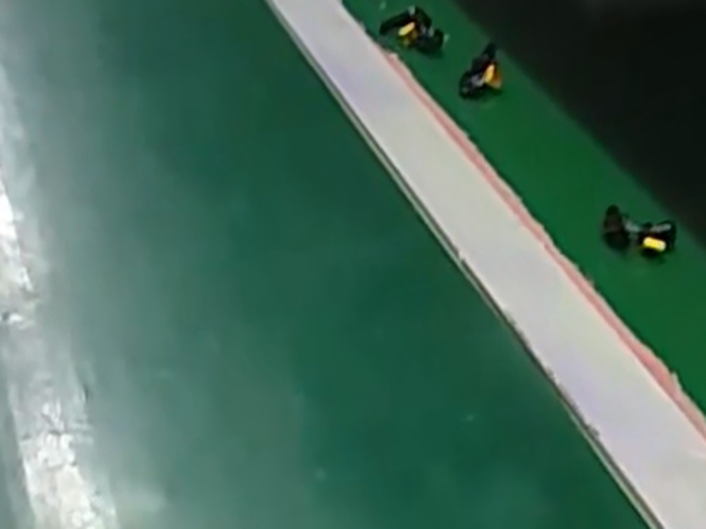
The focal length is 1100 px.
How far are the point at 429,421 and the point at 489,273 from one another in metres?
0.100

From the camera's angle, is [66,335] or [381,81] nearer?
[66,335]

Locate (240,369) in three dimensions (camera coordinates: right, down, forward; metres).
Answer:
(-0.043, 0.040, 0.414)

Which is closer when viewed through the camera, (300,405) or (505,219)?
(300,405)

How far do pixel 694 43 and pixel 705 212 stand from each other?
238 mm

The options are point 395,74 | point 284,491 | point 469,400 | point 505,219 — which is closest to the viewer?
point 284,491

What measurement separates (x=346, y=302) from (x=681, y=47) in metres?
0.458

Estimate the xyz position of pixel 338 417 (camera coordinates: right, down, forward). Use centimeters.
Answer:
(-0.5, 5.5, 39.3)

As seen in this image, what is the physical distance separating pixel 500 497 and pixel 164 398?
127 millimetres

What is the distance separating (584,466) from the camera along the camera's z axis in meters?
0.399

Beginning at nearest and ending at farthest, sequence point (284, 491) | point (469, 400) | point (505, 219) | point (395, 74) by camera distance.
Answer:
point (284, 491)
point (469, 400)
point (505, 219)
point (395, 74)

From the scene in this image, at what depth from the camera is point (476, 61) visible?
0.622m

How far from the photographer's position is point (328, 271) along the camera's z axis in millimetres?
466

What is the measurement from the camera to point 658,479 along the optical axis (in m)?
0.396

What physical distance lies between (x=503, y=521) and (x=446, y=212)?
18.1 centimetres

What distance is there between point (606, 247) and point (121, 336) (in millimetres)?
235

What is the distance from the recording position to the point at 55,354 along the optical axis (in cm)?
41.5

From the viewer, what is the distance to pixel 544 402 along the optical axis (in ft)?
1.374

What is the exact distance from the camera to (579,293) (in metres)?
0.478

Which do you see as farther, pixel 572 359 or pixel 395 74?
pixel 395 74

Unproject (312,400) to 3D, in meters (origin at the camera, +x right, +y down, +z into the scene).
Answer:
(-0.015, 0.050, 0.399)

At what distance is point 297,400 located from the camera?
0.399 metres

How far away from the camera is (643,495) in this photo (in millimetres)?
388
